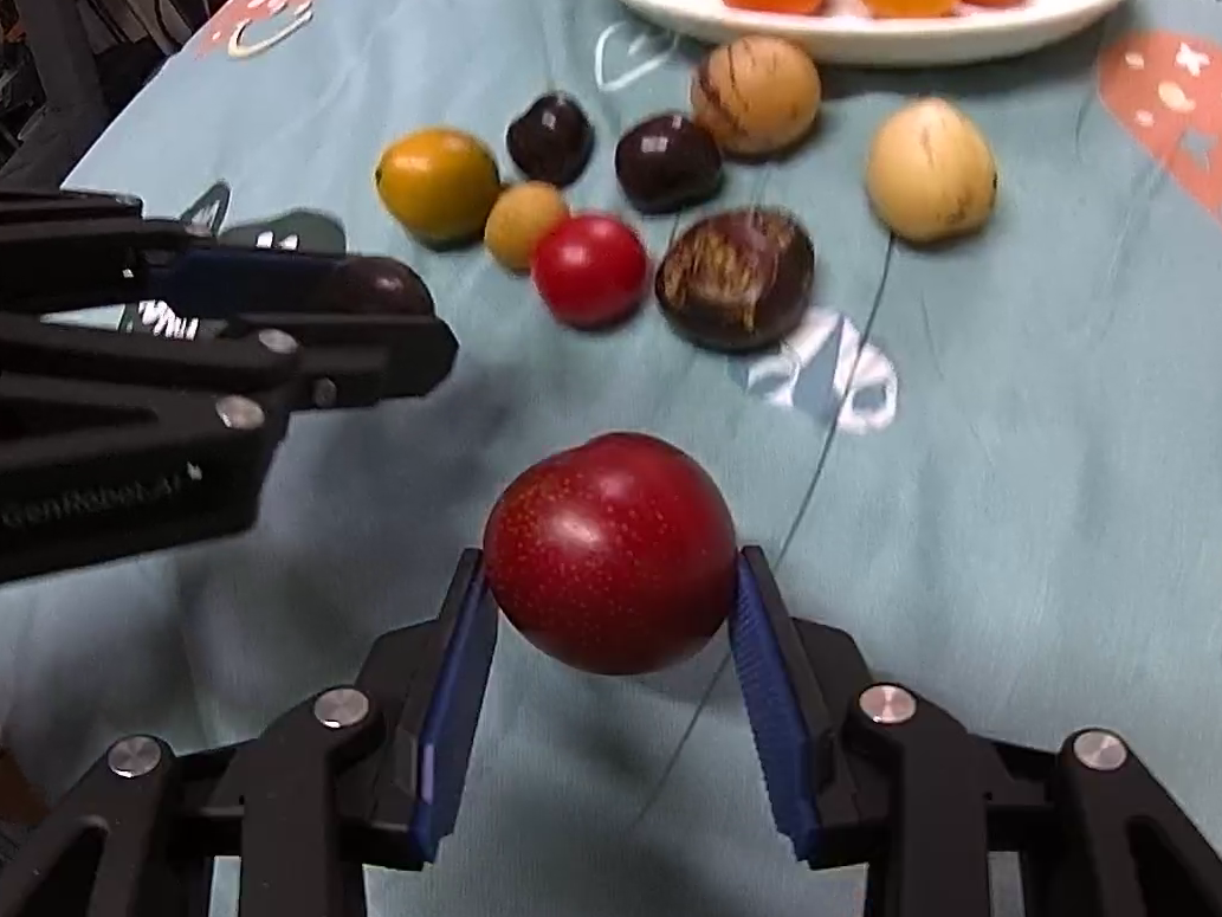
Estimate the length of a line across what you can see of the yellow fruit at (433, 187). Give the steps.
True size ≈ 3.7 cm
Opposite edges: (412, 233), (460, 131)
Apparent size = √((460 − 412)² + (233 − 131)²) = 113 px
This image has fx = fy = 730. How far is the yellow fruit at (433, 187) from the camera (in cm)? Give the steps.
Depth = focal length × true size / apparent size = 730 × 3.7 / 113 = 23.9 cm
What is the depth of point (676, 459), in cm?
11.1
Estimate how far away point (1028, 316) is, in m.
0.174
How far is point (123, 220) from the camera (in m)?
0.133
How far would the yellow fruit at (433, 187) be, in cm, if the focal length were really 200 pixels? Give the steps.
Depth = focal length × true size / apparent size = 200 × 3.7 / 113 = 6.5 cm
